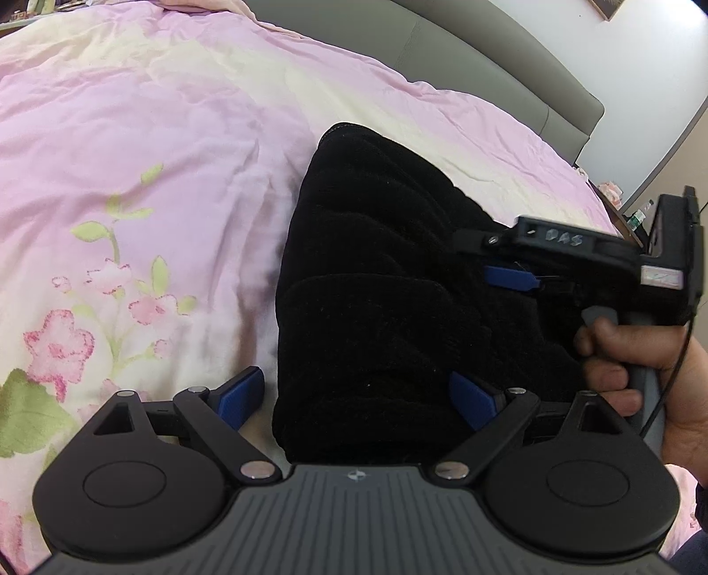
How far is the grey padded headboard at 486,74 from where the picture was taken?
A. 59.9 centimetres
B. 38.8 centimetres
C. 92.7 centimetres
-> C.
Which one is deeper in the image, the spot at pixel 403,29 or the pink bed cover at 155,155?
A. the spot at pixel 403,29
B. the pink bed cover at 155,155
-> A.
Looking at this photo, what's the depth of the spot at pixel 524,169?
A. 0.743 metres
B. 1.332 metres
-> A.
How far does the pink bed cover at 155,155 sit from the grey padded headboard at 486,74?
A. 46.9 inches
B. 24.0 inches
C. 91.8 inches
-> A.
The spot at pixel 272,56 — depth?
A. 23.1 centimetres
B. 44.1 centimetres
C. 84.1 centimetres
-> B.
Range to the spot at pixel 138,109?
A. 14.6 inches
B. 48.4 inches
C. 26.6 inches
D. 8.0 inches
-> D.
